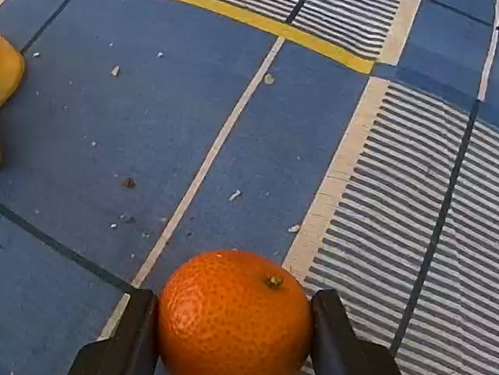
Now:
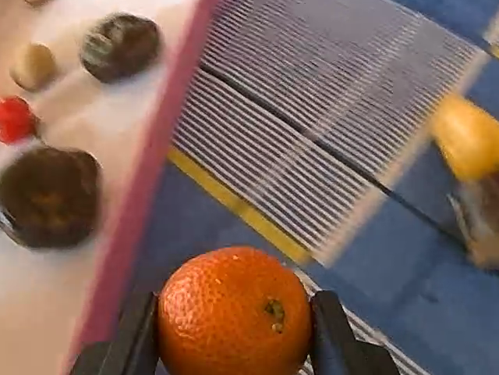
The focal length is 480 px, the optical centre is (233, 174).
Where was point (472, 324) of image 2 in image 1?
out of view
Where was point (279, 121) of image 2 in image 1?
out of view
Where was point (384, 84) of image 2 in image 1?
out of view
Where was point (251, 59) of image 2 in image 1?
out of view
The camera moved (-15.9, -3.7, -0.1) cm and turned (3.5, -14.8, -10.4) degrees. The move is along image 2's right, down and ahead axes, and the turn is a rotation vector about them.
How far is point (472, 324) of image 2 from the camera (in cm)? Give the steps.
In image 1: out of view, so can't triangulate
Depth ~ 16.5 cm
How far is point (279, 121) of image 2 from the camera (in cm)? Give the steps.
In image 1: out of view, so can't triangulate
Depth ~ 22.7 cm
